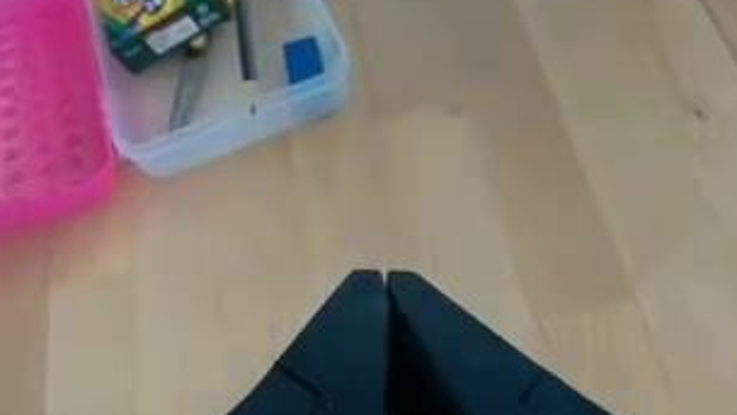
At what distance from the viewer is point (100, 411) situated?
14.48 inches

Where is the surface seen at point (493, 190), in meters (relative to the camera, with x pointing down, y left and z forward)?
(-0.009, -0.061, 0.399)

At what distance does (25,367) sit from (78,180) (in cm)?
10.8

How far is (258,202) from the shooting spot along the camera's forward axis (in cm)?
41.4

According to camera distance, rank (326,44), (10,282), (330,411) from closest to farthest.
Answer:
(330,411) < (10,282) < (326,44)

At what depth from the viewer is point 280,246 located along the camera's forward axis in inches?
15.71

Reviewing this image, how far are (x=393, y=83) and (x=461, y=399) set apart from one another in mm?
381

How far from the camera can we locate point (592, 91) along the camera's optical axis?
0.422 meters

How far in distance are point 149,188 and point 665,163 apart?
0.269 metres

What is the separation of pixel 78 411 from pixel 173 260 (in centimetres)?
8.6

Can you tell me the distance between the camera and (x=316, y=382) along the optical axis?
0.072 metres

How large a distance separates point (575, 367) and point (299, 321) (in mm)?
127

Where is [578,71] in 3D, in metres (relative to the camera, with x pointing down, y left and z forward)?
(-0.073, -0.112, 0.429)

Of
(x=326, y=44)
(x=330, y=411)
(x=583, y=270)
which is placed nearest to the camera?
(x=330, y=411)

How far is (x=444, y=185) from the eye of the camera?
0.405 meters

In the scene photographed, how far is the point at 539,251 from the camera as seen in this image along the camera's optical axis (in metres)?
0.380

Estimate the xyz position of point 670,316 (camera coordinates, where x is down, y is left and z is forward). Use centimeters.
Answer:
(4.8, -13.2, 35.7)

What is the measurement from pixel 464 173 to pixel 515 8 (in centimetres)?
11.6

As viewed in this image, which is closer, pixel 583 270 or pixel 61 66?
pixel 583 270

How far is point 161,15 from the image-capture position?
1.471 feet

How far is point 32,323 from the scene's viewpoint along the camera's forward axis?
396 mm

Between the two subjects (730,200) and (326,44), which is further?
(326,44)

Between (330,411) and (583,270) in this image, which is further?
(583,270)
